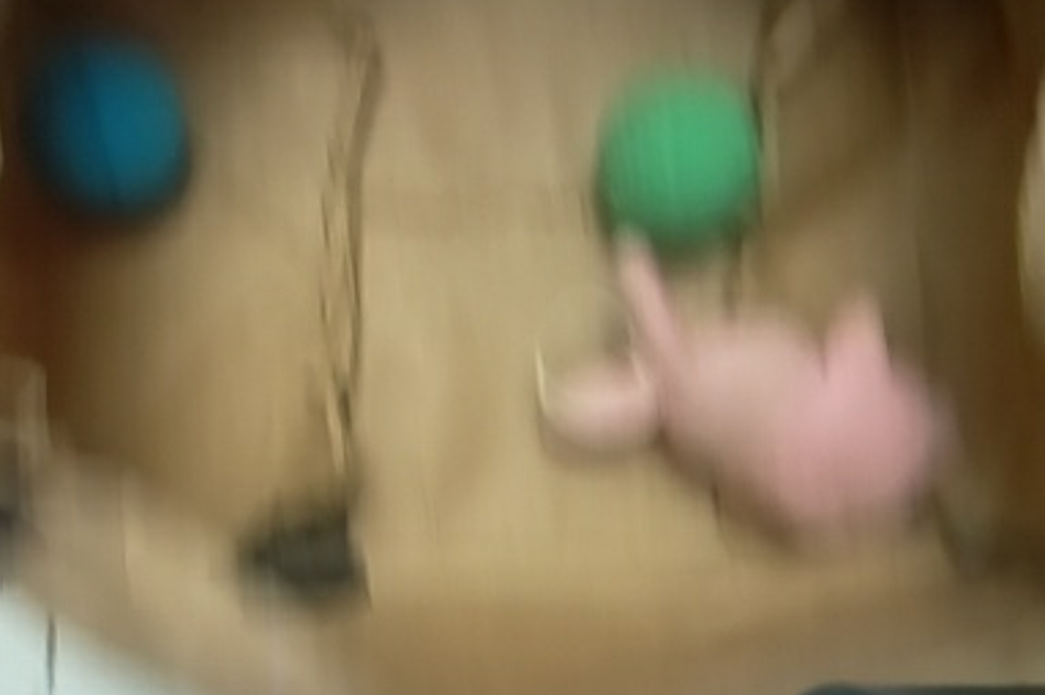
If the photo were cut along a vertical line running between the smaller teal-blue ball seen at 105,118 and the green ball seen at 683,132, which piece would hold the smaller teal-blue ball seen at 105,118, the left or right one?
Left

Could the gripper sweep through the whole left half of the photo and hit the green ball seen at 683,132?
No

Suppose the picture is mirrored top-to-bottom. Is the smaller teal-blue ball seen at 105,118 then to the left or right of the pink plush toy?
Left

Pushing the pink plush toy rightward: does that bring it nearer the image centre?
No

